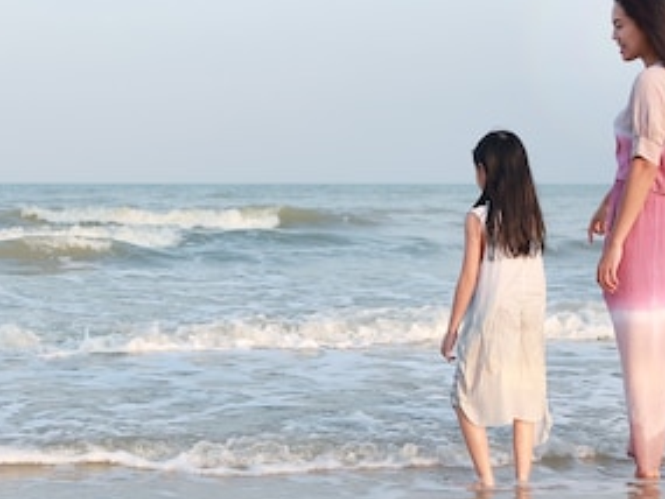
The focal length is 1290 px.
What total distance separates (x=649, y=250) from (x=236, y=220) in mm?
28159

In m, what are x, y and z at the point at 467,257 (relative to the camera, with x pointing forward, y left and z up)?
(5.82, -0.60, -0.03)

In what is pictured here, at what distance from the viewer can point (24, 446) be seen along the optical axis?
6.79 meters

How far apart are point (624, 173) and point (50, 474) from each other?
10.1 ft

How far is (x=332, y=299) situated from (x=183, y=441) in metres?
7.96

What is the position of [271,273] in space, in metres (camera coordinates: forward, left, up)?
(18.46, 0.87, -0.35)

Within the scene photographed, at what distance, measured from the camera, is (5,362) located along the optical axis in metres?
9.84

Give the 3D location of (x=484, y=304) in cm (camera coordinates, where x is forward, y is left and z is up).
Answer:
(595, -69, -25)

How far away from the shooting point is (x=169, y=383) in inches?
351

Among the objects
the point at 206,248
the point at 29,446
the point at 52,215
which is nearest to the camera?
the point at 29,446

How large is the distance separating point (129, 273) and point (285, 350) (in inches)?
307

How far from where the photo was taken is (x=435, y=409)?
26.7ft

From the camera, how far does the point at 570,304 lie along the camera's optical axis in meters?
13.9

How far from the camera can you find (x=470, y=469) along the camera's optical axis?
6.62m

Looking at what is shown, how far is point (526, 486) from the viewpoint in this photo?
6041 millimetres

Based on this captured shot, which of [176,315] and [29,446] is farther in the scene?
[176,315]

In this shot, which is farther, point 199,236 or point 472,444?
point 199,236

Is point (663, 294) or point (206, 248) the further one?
point (206, 248)

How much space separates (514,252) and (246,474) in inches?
68.3

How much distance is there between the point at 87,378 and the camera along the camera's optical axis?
9105 mm

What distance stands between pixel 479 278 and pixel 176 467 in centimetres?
181

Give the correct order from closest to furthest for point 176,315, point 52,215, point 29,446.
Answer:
point 29,446, point 176,315, point 52,215

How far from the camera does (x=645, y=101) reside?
17.9 feet
